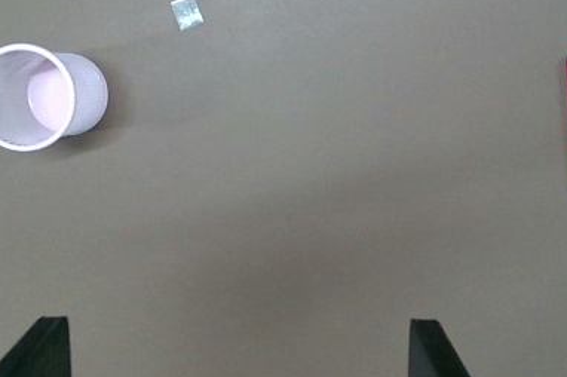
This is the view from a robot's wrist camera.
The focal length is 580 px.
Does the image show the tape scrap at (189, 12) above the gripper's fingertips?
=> Yes.
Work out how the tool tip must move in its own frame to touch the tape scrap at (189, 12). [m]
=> Left by 0.077 meters, up by 0.127 meters, forward by 0.412 meters.
